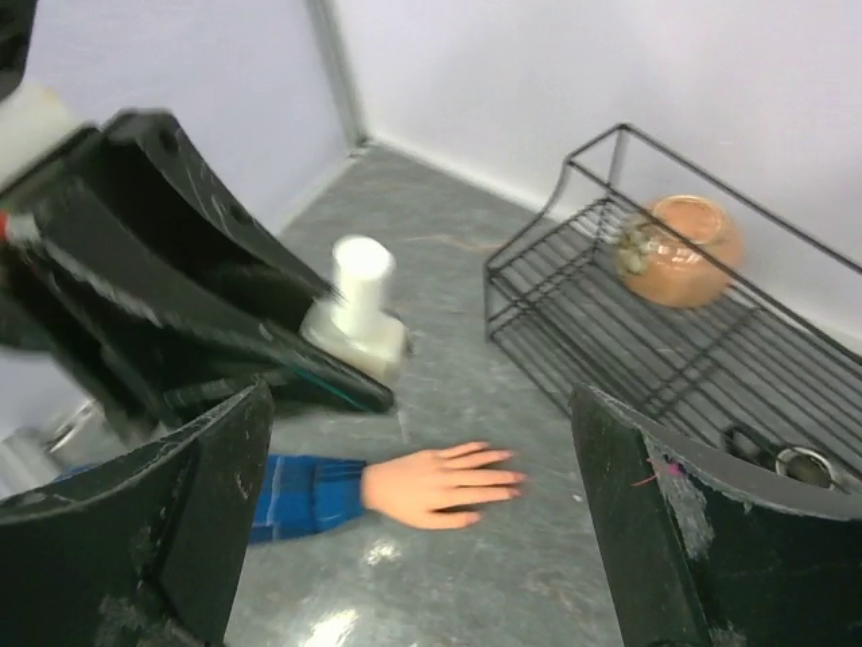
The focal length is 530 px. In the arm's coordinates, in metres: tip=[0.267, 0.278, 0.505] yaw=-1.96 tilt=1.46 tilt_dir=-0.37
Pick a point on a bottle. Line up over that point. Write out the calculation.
Bottle: at (348, 324)
Where the gripper would land: (488, 602)
Error right in the image ≈ -0.026 m
Error up in the image ≈ 0.035 m
Image right, in the arm's axes = (cos(yaw), sin(yaw)) = (cos(-1.96), sin(-1.96)) = (-0.379, -0.925)
Image up, in the arm's axes = (-sin(yaw), cos(yaw)) = (0.925, -0.379)
Move = error right * image right + error up * image up = -0.026 * (-0.379, -0.925) + 0.035 * (0.925, -0.379) = (0.042, 0.011) m
Target = tip + move = (0.267, 0.278) + (0.042, 0.011) = (0.309, 0.289) m
Length of the move = sqrt(0.042^2 + 0.011^2) = 0.043 m
Already lined up (within 0.02 m)? 0.043 >= 0.02, so no
